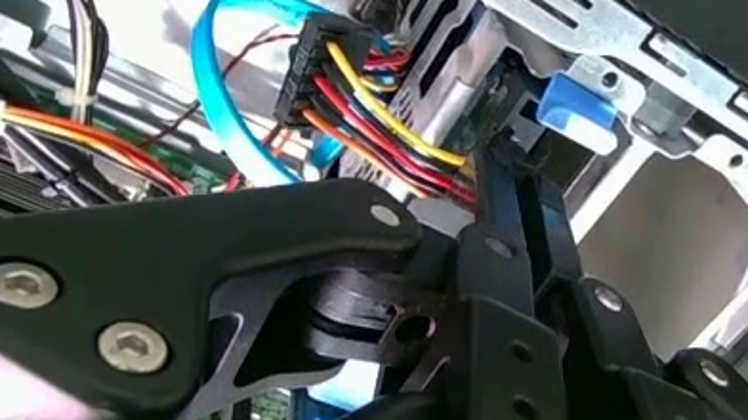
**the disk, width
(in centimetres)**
1.0

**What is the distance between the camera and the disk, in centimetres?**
15.0

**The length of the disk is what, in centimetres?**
1.7

